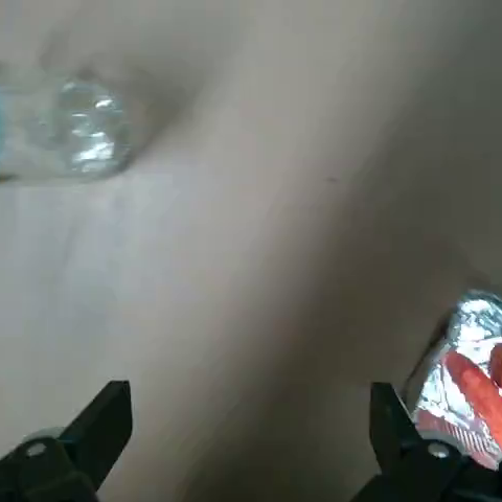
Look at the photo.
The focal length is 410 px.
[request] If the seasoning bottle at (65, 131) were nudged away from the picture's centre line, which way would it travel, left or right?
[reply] Left
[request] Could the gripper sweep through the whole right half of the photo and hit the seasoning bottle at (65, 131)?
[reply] No
